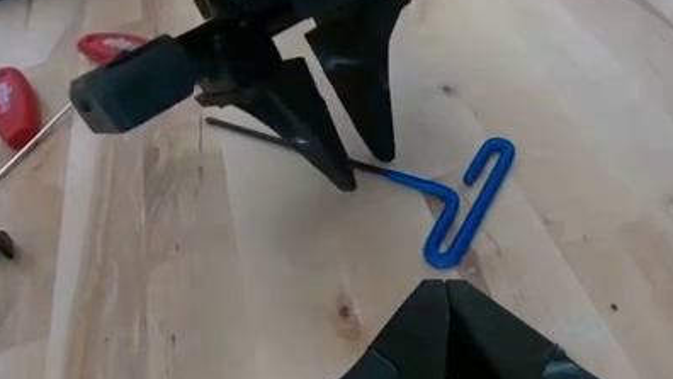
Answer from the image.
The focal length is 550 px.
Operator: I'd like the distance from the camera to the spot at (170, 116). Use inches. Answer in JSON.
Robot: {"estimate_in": 13}
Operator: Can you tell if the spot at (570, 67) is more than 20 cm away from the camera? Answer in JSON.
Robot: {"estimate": true}
